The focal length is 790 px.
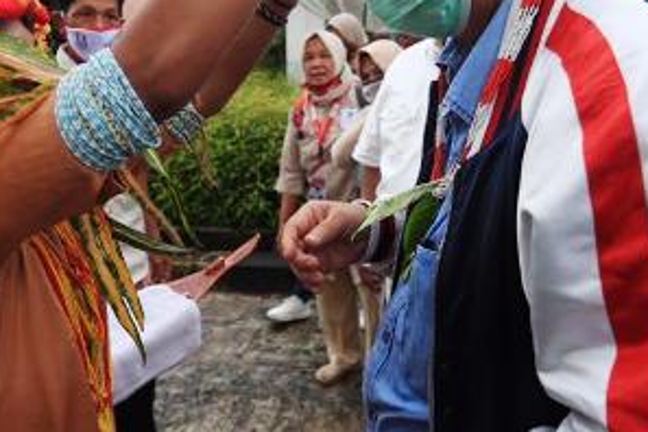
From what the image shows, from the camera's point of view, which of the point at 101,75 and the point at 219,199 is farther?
the point at 219,199

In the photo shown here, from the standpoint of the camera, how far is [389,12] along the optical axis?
1.47 m

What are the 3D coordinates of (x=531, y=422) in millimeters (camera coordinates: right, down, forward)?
(312, 307, 1236)

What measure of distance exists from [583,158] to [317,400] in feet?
12.4

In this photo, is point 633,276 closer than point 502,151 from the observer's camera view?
Yes

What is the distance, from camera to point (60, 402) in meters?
1.46

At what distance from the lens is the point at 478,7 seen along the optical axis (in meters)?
1.44

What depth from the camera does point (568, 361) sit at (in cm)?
109

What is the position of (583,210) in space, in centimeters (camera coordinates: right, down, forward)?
(33, -1, 103)

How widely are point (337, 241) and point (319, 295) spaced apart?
2987mm

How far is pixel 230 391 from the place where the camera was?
187 inches

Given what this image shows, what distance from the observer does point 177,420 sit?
14.5ft

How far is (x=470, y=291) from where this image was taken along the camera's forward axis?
47.6 inches

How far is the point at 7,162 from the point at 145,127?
192 mm

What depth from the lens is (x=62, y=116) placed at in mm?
972

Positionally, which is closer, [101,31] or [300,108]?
[101,31]

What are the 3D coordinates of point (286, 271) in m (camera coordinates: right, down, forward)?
(-0.31, 0.44, 6.59)

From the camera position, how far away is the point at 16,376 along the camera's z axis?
141 cm

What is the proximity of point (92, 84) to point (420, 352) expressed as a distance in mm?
739

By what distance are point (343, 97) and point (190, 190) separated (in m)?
2.50

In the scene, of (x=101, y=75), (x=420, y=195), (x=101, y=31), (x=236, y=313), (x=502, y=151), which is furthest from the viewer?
(x=236, y=313)

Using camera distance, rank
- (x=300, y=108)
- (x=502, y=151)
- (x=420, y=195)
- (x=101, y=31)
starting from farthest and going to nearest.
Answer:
(x=300, y=108) → (x=101, y=31) → (x=420, y=195) → (x=502, y=151)

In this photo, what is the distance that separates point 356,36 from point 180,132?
3.80m
